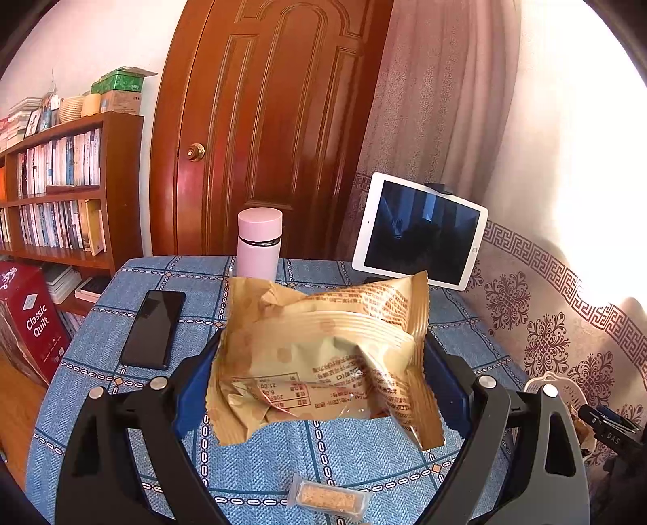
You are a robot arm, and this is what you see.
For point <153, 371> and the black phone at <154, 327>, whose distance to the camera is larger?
black phone at <154, 327>
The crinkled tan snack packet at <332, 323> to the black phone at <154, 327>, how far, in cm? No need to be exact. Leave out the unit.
33
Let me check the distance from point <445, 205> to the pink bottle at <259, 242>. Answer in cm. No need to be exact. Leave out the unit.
31
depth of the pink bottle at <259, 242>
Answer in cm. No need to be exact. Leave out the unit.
33
